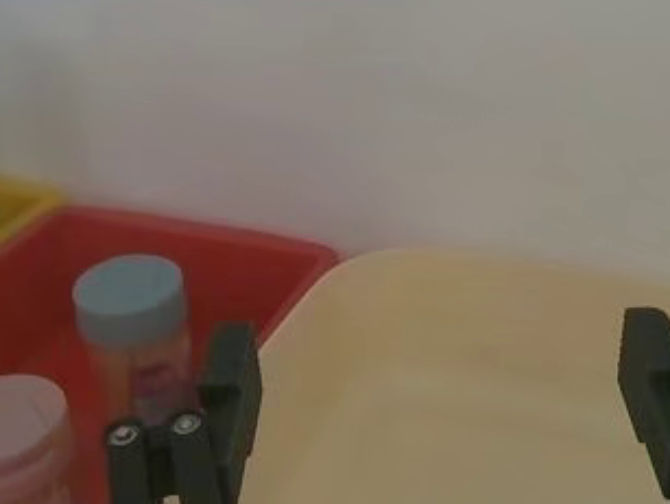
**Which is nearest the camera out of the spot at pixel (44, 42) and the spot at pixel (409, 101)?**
the spot at pixel (409, 101)

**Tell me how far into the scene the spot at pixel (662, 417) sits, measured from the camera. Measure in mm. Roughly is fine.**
151 millimetres

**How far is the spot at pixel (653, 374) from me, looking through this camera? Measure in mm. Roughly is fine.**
156 millimetres

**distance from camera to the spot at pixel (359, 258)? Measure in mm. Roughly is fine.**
426 millimetres

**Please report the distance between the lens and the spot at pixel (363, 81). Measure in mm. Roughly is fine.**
425 millimetres

